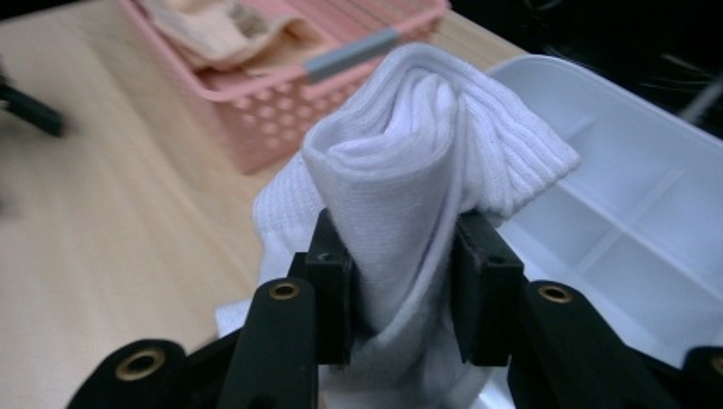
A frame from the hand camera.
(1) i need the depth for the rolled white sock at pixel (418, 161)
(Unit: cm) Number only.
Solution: 7.7
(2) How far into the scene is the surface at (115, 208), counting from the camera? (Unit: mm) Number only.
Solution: 272
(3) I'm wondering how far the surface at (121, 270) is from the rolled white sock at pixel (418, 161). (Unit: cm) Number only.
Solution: 24.3
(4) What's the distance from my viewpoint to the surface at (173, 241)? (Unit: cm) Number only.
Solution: 25.7
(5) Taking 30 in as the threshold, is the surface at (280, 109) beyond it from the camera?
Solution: Nope.
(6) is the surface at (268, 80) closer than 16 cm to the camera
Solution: Nope.
